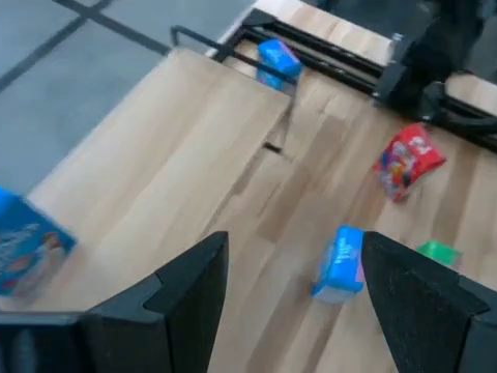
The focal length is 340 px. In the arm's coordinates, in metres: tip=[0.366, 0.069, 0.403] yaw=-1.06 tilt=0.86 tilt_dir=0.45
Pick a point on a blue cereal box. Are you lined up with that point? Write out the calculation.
Blue cereal box: pixel (3, 248)
Spot straight below the gripper: (257, 347)
Gap right in the picture ~ -0.216 m
Gap up in the picture ~ 0.053 m
Picture right, in the arm's axes = (cos(yaw), sin(yaw)) = (cos(-1.06), sin(-1.06)) = (0.489, -0.872)
Picture up, in the arm's axes = (-sin(yaw), cos(yaw)) = (0.872, 0.489)
Move = gap right * picture right + gap up * picture up = -0.216 * (0.489, -0.872) + 0.053 * (0.872, 0.489) = (-0.059, 0.214) m
New position = tip + move = (0.366, 0.069) + (-0.059, 0.214) = (0.307, 0.283) m
Distance to move = sqrt((-0.059)**2 + 0.214**2) = 0.222 m
Lined up (within 0.02 m)? 0.222 >= 0.02, so no
